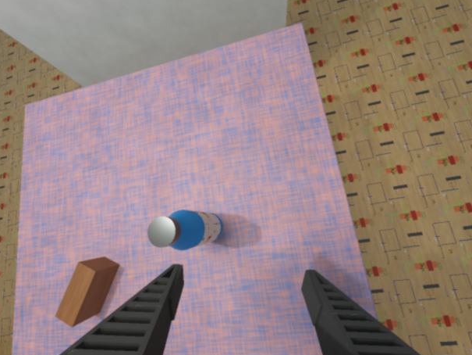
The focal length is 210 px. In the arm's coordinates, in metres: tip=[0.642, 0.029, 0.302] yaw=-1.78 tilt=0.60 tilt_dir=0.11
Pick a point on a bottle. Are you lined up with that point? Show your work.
Bottle: at (185, 229)
Spot straight below the gripper: (262, 243)
Error right in the image ≈ -0.076 m
Error up in the image ≈ 0.024 m
Image right, in the arm's axes = (cos(yaw), sin(yaw)) = (cos(-1.78), sin(-1.78)) = (-0.208, -0.978)
Image up, in the arm's axes = (-sin(yaw), cos(yaw)) = (0.978, -0.208)
Move = error right * image right + error up * image up = -0.076 * (-0.208, -0.978) + 0.024 * (0.978, -0.208) = (0.039, 0.069) m
Target = tip + move = (0.642, 0.029) + (0.039, 0.069) = (0.681, 0.098) m
Length of the move = sqrt(0.039^2 + 0.069^2) = 0.079 m
Lined up (within 0.02 m)? 0.079 >= 0.02, so no
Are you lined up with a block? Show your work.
Block: at (86, 290)
Spot straight below the gripper: (262, 243)
Error right in the image ≈ -0.264 m
Error up in the image ≈ -0.082 m
Image right, in the arm's axes = (cos(yaw), sin(yaw)) = (cos(-1.78), sin(-1.78)) = (-0.208, -0.978)
Image up, in the arm's axes = (-sin(yaw), cos(yaw)) = (0.978, -0.208)
Move = error right * image right + error up * image up = -0.264 * (-0.208, -0.978) + (-0.082) * (0.978, -0.208) = (-0.025, 0.275) m
Target = tip + move = (0.642, 0.029) + (-0.025, 0.275) = (0.617, 0.304) m
Length of the move = sqrt((-0.025)^2 + 0.275^2) = 0.276 m
Lined up (within 0.02 m)? 0.276 >= 0.02, so no
